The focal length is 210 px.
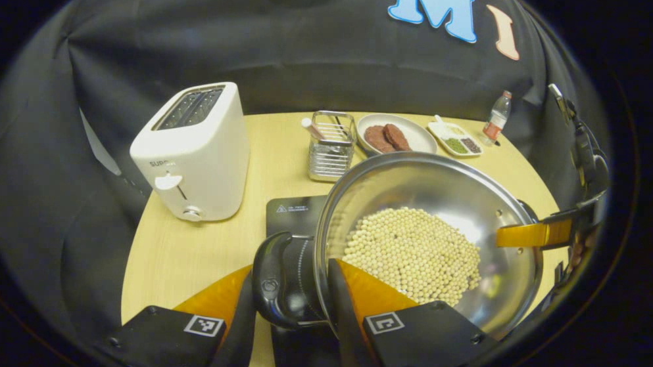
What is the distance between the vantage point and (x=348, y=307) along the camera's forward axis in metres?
0.090

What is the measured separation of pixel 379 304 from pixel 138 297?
33.8 centimetres

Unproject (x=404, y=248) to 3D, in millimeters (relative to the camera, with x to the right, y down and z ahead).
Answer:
(90, 83, 218)

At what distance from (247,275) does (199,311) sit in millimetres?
51

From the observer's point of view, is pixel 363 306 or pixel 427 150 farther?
pixel 427 150

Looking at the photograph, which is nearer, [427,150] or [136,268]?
[136,268]

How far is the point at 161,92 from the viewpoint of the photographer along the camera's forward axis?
0.386m

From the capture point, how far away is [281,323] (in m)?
0.098

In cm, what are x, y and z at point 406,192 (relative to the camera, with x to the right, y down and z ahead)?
(10.4, 1.3, 25.9)

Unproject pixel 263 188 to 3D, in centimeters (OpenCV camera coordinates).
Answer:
(-11.6, 1.0, 37.5)

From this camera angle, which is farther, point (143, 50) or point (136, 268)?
point (143, 50)

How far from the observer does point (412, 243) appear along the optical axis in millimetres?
223

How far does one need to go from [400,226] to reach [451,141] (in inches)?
18.22

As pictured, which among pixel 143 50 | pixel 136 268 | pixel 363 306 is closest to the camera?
pixel 363 306

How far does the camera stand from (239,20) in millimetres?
314

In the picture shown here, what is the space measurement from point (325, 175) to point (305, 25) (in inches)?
16.29

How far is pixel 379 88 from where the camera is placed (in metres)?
0.555

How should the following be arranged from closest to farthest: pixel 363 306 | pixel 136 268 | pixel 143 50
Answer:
pixel 363 306, pixel 136 268, pixel 143 50

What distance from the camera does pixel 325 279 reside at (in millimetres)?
128

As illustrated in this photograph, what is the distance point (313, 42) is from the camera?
0.411 metres

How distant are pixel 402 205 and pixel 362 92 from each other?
444 mm

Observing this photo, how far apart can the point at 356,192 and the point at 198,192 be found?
19.9cm

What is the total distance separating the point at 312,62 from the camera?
0.458 m
